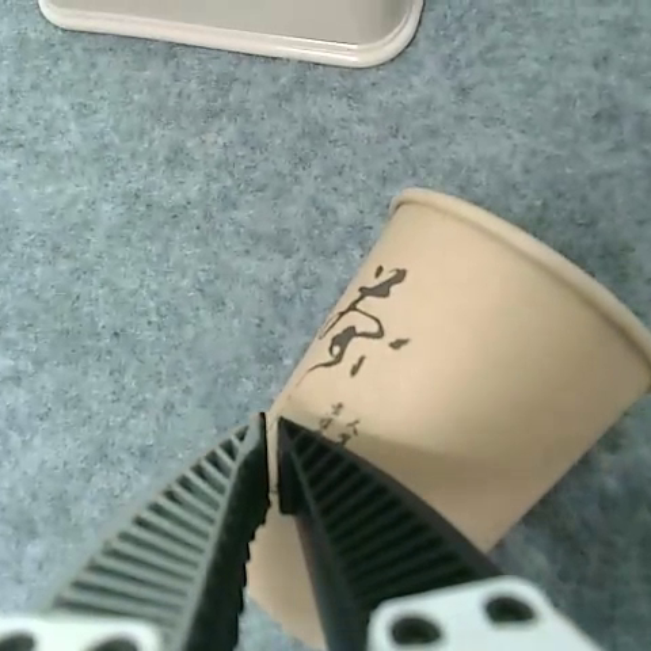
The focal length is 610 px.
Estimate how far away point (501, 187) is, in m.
0.20
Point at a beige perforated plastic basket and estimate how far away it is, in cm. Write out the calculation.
Pixel: (243, 21)
Edge pixels: (99, 33), (414, 33)
Span in the image = 414 - 99 = 315 px
True span ~ 11.8 cm
Depth = focal length * true span / span in the image = 610 * 11.8 / 315 = 22.9 cm
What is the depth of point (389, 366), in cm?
11.8
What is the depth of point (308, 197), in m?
0.20
